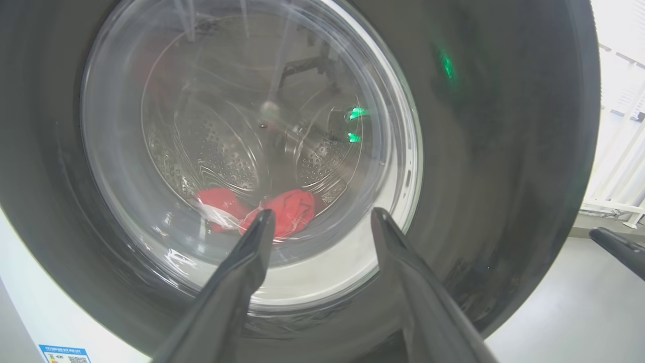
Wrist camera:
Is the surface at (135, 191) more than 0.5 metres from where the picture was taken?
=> no
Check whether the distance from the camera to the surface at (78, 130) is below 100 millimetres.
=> no
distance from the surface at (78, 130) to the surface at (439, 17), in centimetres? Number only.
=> 33.7
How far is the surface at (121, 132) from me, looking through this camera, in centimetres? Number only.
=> 25.3
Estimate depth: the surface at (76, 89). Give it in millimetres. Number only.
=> 205
